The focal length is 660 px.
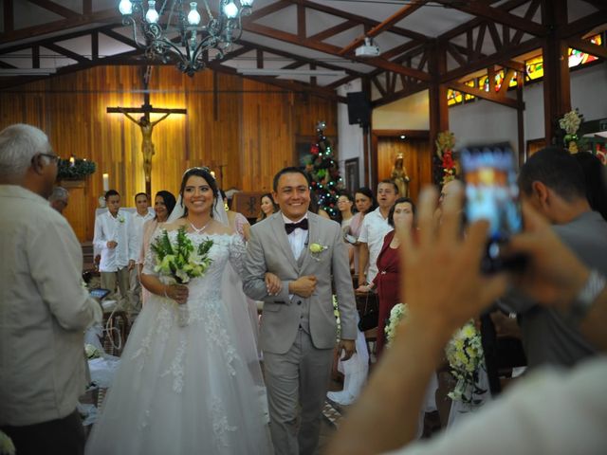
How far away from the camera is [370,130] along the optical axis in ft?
55.7

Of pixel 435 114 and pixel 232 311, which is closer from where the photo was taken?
pixel 232 311

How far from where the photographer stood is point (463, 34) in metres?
12.7

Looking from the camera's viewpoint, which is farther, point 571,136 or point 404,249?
point 571,136

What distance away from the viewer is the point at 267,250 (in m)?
4.03

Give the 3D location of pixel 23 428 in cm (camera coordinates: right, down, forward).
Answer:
(-101, 73, 240)

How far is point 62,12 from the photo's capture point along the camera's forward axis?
1284 cm

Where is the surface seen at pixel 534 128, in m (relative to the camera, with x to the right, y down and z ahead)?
(4.74, -2.03, 13.58)

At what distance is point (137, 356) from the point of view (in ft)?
14.2

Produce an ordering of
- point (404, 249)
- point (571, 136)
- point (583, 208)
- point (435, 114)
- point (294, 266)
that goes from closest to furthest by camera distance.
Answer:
point (404, 249) → point (583, 208) → point (294, 266) → point (571, 136) → point (435, 114)

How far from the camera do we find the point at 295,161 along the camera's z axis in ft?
62.0

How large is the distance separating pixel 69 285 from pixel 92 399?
4.13 m

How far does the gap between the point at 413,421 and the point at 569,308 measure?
38cm

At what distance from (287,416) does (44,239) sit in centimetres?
199

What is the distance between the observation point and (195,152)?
1839cm

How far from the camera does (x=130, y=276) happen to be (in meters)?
10.0

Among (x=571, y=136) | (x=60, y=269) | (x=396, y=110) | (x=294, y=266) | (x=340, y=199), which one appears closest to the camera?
(x=60, y=269)

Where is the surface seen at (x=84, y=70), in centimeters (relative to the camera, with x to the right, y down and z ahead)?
(-588, -422, 1781)

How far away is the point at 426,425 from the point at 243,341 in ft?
5.06

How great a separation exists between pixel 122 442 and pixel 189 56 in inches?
221

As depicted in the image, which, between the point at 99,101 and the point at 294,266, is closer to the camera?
the point at 294,266

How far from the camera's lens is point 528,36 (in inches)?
457

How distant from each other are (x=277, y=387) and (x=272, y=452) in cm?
63
